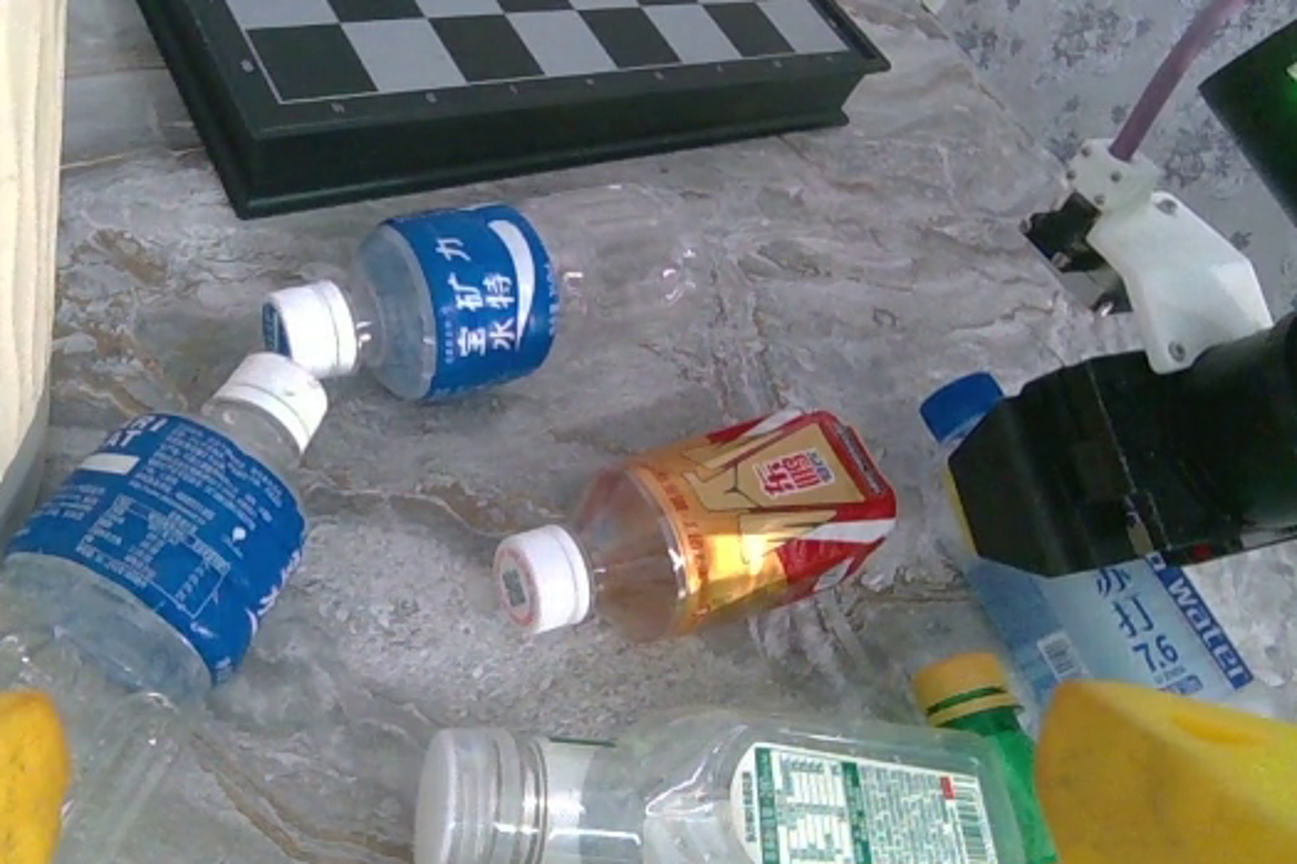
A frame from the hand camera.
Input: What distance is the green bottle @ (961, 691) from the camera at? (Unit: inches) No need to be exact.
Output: Around 12 in
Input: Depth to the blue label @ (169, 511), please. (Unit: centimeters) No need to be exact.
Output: Around 23 cm
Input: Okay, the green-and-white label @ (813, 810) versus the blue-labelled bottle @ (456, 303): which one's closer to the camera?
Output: The green-and-white label
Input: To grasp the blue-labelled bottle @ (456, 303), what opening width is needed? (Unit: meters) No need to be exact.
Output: Around 0.06 m
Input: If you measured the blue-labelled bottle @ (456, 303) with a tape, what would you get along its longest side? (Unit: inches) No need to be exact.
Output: Around 6 in
